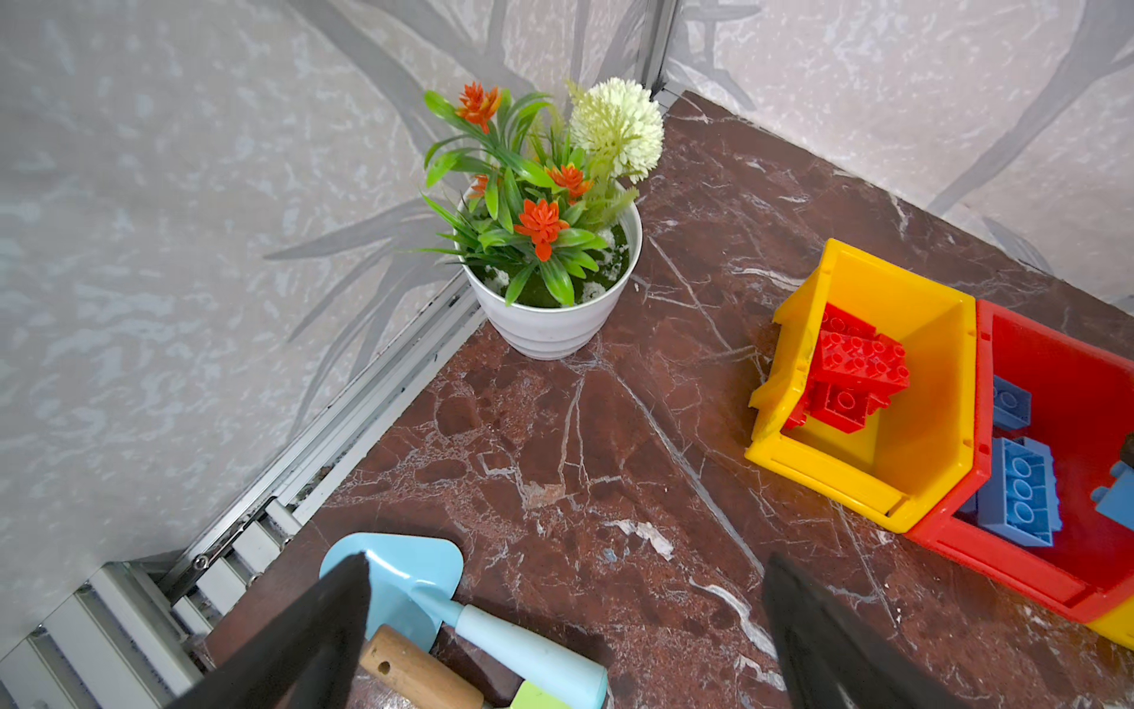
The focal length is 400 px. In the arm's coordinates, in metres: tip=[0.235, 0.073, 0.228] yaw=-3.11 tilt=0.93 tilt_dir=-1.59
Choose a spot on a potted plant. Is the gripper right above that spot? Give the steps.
Potted plant: pixel (553, 246)
Where the gripper would land: (541, 570)
Gap right in the picture ≈ 0.001 m
Gap up in the picture ≈ 0.155 m
Picture right, in the arm's axes = (cos(yaw), sin(yaw)) = (cos(-3.11), sin(-3.11)) = (-1.000, -0.032)
Picture up, in the arm's axes = (-sin(yaw), cos(yaw)) = (0.032, -1.000)
Move = gap right * picture right + gap up * picture up = 0.001 * (-1.000, -0.032) + 0.155 * (0.032, -1.000) = (0.004, -0.155) m
Goal = tip + move = (0.235, 0.073) + (0.004, -0.155) = (0.239, -0.082) m
Distance to move = sqrt(0.004^2 + (-0.155)^2) = 0.155 m
Lined up (within 0.02 m)? 0.155 >= 0.02, so no
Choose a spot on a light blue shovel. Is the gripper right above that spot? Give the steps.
Light blue shovel: pixel (430, 589)
Where the gripper would land: (541, 570)
Gap right in the picture ≈ -0.076 m
Gap up in the picture ≈ -0.011 m
Picture right, in the arm's axes = (cos(yaw), sin(yaw)) = (cos(-3.11), sin(-3.11)) = (-1.000, -0.032)
Picture up, in the arm's axes = (-sin(yaw), cos(yaw)) = (0.032, -1.000)
Move = gap right * picture right + gap up * picture up = -0.076 * (-1.000, -0.032) + (-0.011) * (0.032, -1.000) = (0.076, 0.013) m
Goal = tip + move = (0.235, 0.073) + (0.076, 0.013) = (0.311, 0.086) m
Distance to move = sqrt(0.076^2 + 0.013^2) = 0.077 m
Lined up (within 0.02 m)? 0.077 >= 0.02, so no
